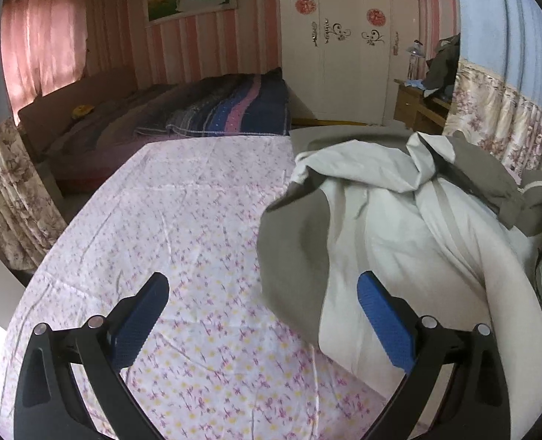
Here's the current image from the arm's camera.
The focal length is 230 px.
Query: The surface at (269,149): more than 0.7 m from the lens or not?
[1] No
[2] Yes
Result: [1]
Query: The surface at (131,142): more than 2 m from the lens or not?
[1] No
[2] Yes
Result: [1]
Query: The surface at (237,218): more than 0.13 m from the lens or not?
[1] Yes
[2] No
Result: [1]
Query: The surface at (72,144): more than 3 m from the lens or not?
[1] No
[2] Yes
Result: [1]
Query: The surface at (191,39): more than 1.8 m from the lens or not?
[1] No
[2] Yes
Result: [2]
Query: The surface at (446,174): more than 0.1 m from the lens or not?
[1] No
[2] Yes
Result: [2]
